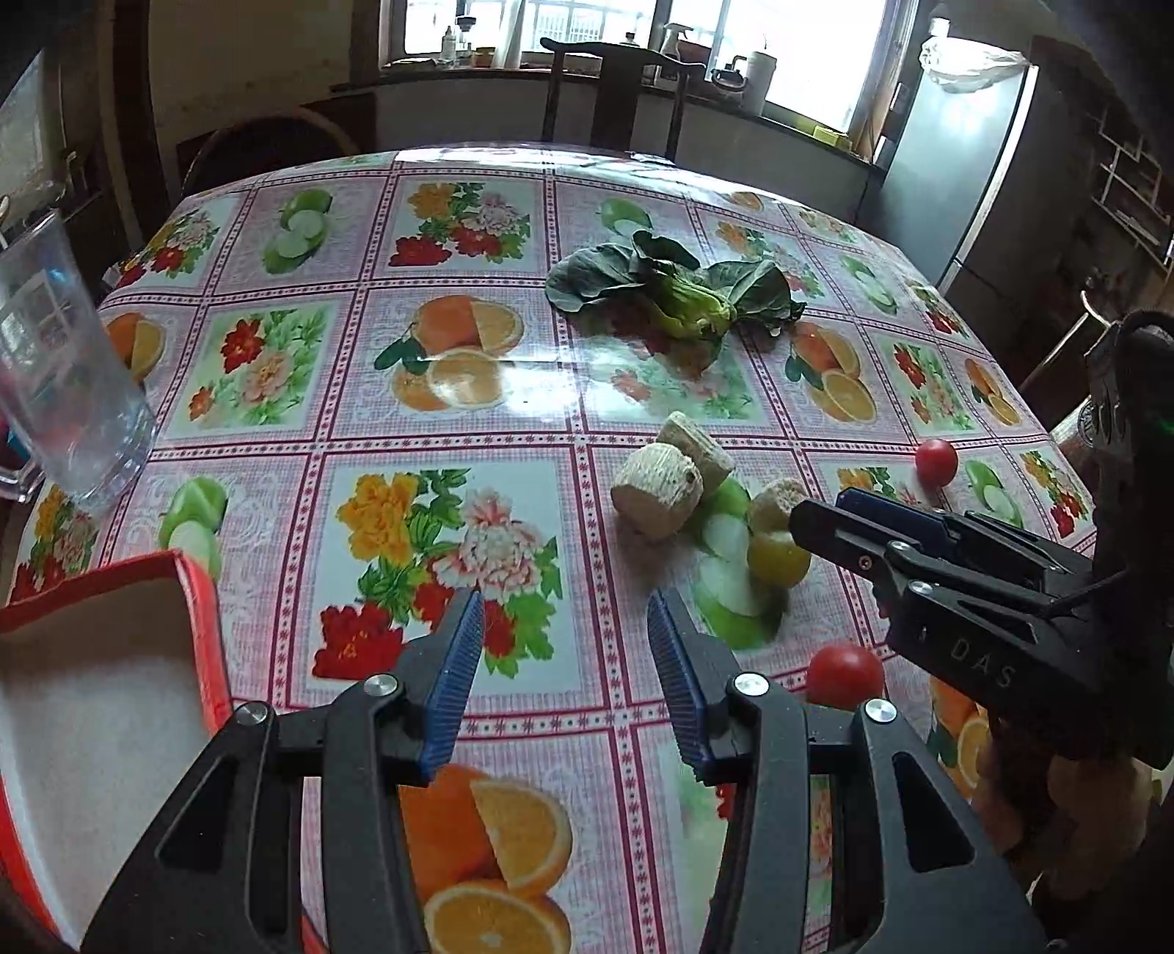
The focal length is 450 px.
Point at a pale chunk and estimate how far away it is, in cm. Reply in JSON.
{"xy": [658, 481], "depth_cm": 16.5}
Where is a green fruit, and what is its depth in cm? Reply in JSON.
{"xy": [776, 558], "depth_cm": 16.7}
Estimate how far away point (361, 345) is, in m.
0.228
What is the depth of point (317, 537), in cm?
16.7
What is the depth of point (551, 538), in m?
0.181
